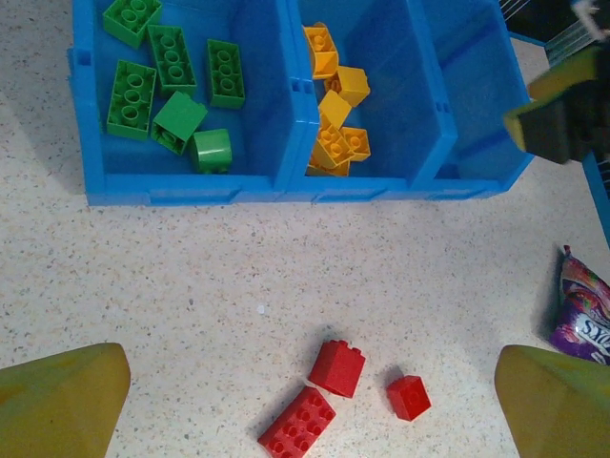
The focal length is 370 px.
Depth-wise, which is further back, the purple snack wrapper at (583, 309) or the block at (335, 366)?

Looks like the purple snack wrapper.

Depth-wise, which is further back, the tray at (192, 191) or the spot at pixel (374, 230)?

Looks like the spot at pixel (374, 230).

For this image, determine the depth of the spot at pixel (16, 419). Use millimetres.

Maybe 60 millimetres.

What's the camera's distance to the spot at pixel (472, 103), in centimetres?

Looks like 48.4 centimetres.

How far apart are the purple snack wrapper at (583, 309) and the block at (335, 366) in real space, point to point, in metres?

roughly 0.384 metres

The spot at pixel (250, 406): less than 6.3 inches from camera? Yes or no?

No.

